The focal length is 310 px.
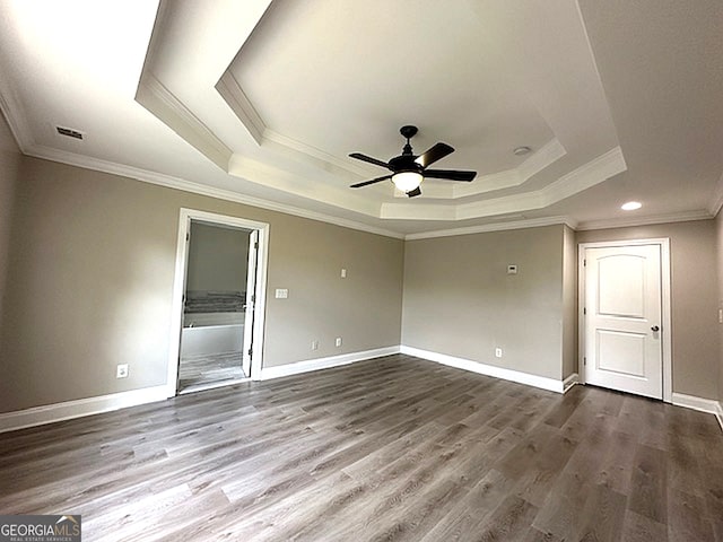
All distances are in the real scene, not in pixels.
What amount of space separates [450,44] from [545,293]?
3754mm

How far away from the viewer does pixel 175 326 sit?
345cm

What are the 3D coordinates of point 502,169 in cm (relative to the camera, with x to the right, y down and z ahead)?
(165, -118, 357)

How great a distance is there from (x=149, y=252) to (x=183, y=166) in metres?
1.02

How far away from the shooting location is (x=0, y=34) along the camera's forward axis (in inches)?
55.7

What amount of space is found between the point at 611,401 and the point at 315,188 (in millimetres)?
4659

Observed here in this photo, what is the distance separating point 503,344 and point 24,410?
219 inches

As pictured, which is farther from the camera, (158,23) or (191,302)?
(191,302)

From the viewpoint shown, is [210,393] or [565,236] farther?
[565,236]

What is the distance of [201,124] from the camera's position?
256 centimetres

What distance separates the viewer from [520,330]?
460cm

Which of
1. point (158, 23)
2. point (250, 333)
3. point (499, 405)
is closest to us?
point (158, 23)

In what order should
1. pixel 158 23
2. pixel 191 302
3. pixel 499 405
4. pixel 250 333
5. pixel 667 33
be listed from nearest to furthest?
1. pixel 667 33
2. pixel 158 23
3. pixel 499 405
4. pixel 250 333
5. pixel 191 302

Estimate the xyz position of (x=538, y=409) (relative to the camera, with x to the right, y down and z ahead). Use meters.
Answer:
(2.04, 1.59, 3.51)

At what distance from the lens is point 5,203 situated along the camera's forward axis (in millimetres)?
2367

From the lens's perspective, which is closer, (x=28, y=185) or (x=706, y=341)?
(x=28, y=185)

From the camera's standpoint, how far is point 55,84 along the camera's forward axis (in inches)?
70.1

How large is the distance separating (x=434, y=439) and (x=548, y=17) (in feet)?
9.84

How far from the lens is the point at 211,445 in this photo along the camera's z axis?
2.49 meters

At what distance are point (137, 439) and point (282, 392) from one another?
151 cm

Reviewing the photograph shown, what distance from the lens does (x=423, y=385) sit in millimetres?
4199

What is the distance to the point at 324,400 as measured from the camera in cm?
354

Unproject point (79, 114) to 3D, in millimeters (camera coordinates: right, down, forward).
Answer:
(-1969, -1093, 2131)
